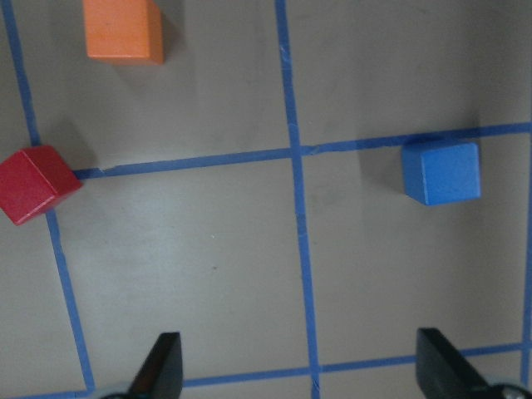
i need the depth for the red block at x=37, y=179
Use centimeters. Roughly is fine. 32cm.
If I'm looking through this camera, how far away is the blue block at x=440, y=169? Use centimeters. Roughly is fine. 34cm.
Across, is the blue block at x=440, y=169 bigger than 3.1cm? Yes.
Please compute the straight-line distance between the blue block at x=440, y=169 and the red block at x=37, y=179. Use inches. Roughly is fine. 14in.
